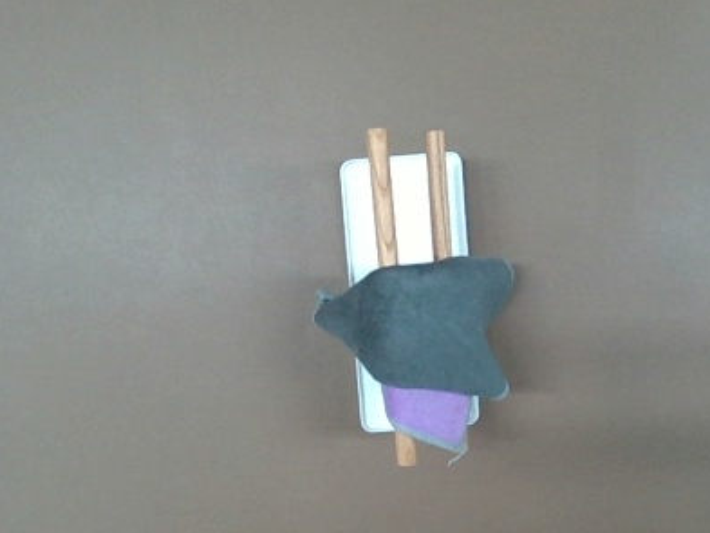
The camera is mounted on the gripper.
Q: how wide is the grey towel at (414,320), more than 40 mm?
A: yep
Q: How far into the scene is the grey towel at (414,320), counting from the camera? Answer in millimeters. Tell me briefly.
A: The grey towel at (414,320) sits about 488 mm away.
